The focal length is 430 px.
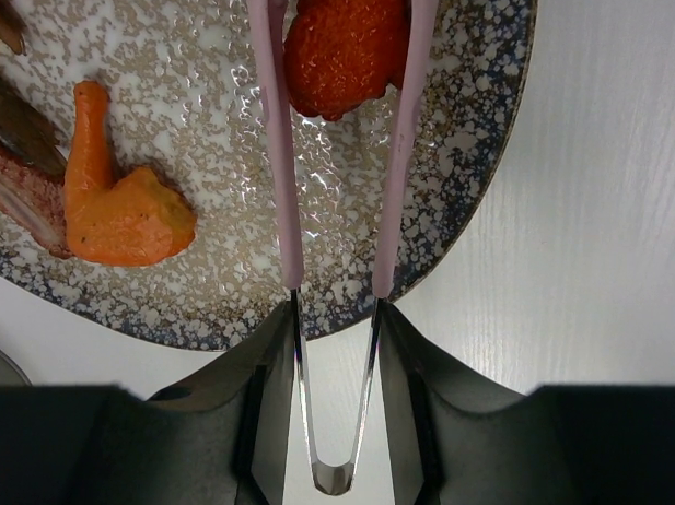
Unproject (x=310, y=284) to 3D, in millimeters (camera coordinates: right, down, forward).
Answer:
(-12, 14, 192)

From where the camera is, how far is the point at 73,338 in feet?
0.884

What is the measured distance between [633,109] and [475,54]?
0.057 m

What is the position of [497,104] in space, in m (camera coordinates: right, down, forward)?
(0.048, -0.044, 0.128)

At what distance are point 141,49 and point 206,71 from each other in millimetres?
24

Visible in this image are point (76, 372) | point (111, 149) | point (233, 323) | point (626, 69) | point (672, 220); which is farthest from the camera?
point (76, 372)

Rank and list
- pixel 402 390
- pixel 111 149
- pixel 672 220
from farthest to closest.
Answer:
pixel 111 149 > pixel 672 220 > pixel 402 390

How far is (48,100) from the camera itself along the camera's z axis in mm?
169

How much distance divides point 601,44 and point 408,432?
13.0 cm

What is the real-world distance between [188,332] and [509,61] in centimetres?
18.3

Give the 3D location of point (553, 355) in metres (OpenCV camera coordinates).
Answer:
(0.102, 0.049, 0.199)

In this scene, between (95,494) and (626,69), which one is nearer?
(95,494)

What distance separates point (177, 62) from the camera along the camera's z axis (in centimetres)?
15.1

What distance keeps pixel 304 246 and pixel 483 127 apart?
86mm

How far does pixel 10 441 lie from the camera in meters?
0.032

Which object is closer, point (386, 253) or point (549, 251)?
point (386, 253)

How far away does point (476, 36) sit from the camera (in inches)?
4.84

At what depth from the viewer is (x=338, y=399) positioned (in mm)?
249

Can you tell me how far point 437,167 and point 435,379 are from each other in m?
0.088

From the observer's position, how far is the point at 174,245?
0.177m

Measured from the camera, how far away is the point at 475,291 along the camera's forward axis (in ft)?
0.616

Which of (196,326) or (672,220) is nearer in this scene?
(672,220)

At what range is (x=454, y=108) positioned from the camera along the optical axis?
137 mm
